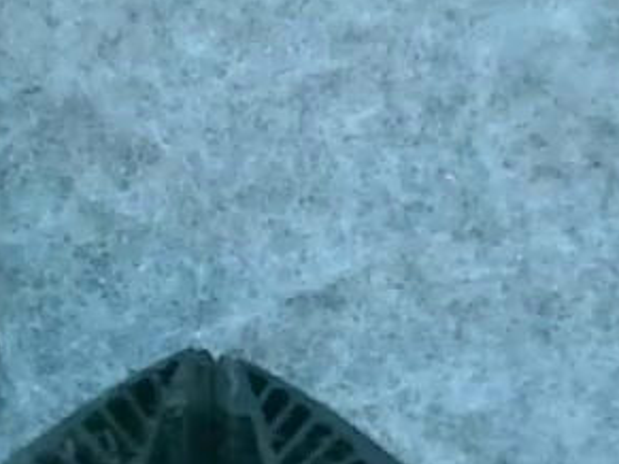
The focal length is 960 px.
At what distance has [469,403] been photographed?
0.453 feet

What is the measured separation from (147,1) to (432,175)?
5.6cm

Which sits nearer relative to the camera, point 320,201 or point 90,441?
point 90,441

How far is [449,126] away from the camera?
145 mm

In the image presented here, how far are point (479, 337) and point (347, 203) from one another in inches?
1.09

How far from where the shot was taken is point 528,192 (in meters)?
0.142

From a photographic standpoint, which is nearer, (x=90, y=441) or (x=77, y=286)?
(x=90, y=441)

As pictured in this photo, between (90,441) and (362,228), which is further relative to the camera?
(362,228)

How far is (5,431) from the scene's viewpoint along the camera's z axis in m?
0.149

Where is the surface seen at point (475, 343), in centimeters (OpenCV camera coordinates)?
(2.4, 1.6, 13.9)

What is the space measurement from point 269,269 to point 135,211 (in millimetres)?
24

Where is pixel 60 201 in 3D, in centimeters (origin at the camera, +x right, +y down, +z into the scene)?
(-4.0, -0.5, 15.4)

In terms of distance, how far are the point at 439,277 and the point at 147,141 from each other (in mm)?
51

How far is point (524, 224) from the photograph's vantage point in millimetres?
141

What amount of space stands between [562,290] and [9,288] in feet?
0.280

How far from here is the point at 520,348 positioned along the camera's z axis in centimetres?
13.8

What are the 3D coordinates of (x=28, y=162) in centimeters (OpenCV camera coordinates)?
(-4.6, -1.1, 15.6)

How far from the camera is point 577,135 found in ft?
0.465

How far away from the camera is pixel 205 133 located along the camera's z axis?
0.151 meters

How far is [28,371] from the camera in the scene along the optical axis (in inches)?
5.91
